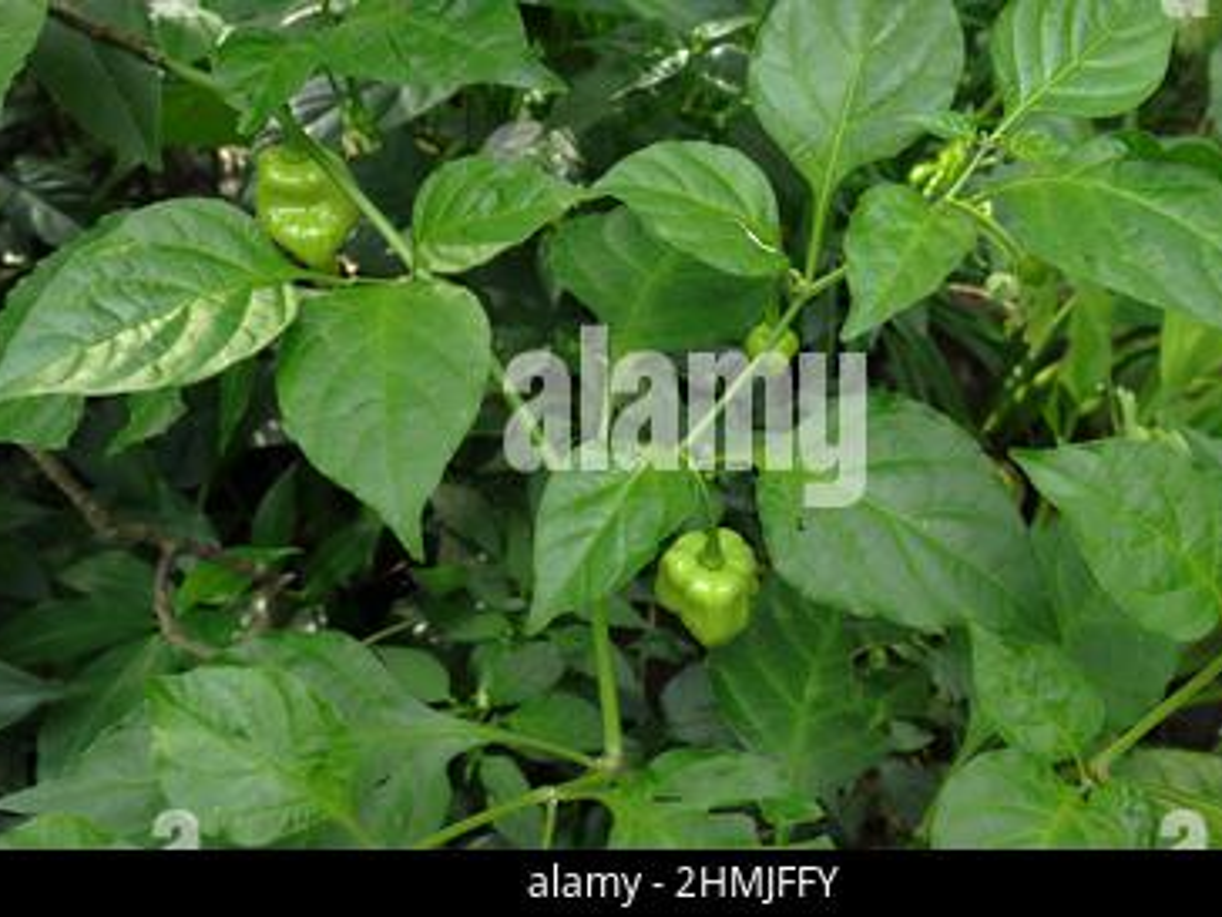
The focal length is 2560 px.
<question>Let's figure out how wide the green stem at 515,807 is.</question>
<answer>Somewhere near 0.4 cm.</answer>
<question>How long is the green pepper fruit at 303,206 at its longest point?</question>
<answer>4.2 cm.</answer>
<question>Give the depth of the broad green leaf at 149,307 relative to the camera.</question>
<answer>Estimated at 73.6 cm.</answer>
